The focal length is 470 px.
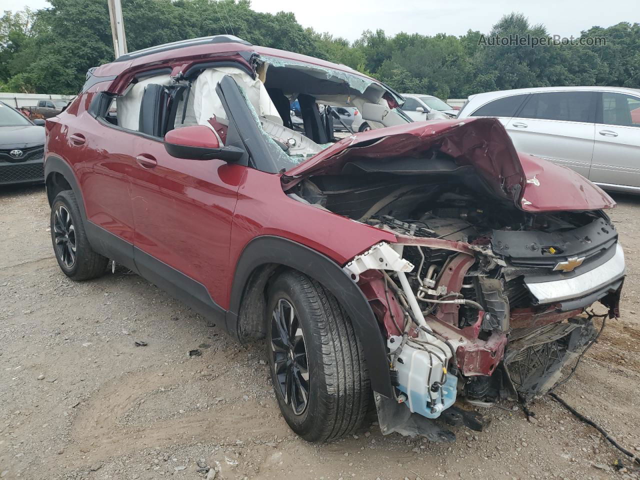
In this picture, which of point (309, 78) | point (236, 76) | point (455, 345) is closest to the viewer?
point (455, 345)

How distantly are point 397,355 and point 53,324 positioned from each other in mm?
2793

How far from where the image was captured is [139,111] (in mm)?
3248

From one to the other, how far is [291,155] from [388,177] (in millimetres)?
548

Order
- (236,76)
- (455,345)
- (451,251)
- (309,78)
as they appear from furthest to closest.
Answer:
(309,78) → (236,76) → (451,251) → (455,345)

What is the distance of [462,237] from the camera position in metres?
2.38

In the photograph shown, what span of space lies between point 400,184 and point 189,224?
3.95 feet

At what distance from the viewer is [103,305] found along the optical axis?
375cm

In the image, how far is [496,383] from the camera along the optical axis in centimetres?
207

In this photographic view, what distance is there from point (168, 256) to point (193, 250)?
298 mm

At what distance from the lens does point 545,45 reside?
140 feet

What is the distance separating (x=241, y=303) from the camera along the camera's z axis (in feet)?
8.02

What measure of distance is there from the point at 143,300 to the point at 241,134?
2.03 meters

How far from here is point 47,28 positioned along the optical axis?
40.7 meters

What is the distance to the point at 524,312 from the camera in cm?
222

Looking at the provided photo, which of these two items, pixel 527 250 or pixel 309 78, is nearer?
pixel 527 250

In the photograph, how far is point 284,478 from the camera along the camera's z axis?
204cm

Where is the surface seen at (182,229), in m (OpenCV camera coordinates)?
(-0.79, -0.06, 2.70)

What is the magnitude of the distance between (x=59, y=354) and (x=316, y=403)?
1.96m

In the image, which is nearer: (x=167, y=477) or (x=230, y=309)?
(x=167, y=477)

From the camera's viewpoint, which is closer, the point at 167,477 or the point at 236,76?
the point at 167,477

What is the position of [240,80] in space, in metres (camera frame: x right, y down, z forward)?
(-0.44, -0.89, 2.61)

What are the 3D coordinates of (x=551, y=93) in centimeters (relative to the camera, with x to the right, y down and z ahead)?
(349, -221, 711)
